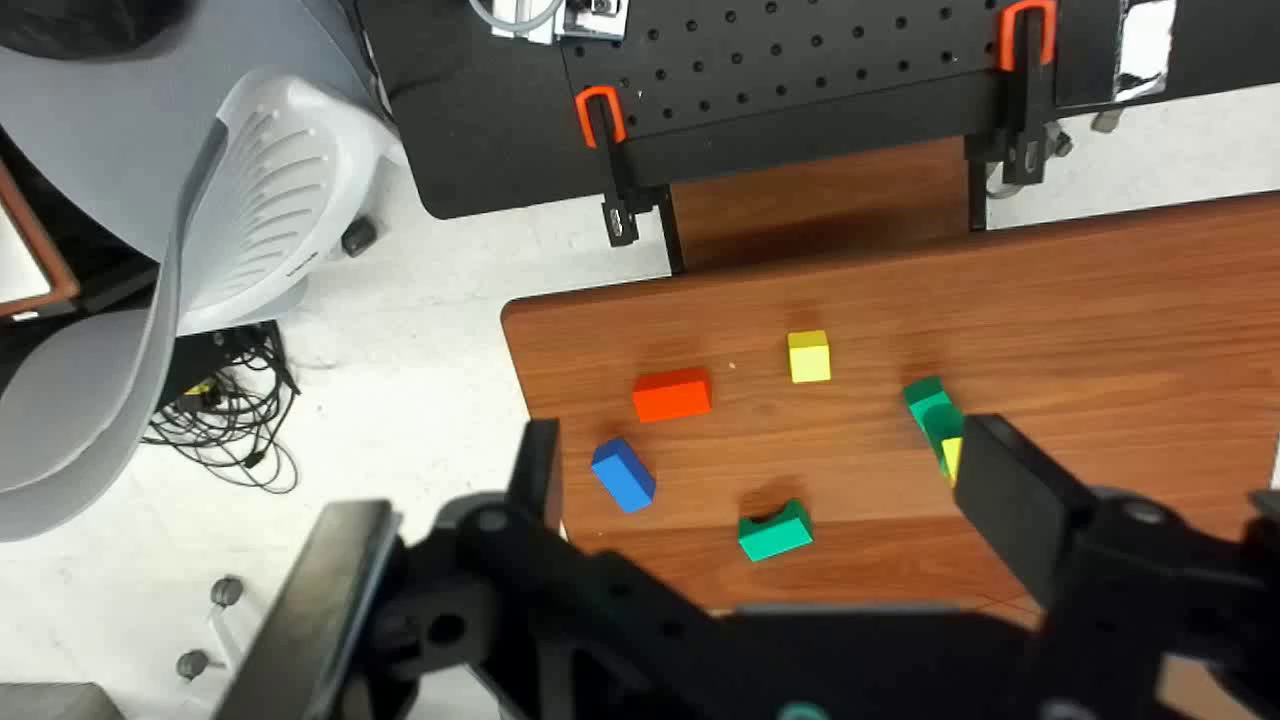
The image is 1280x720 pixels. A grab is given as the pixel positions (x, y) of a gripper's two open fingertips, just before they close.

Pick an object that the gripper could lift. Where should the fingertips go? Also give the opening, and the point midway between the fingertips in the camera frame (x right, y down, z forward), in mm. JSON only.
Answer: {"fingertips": [[604, 497], [647, 442]], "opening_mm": 80, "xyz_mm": [-14, 101, 680]}

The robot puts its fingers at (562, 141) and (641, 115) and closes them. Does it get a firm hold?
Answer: Yes

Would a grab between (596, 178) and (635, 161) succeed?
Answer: Yes

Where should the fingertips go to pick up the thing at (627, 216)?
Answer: [[591, 172], [641, 163]]

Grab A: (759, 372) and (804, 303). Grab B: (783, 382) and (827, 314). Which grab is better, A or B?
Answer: B

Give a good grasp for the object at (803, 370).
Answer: [[777, 355], [841, 349]]

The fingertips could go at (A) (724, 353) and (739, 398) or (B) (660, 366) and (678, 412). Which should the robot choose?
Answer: B

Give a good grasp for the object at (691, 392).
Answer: [[631, 408], [717, 366]]

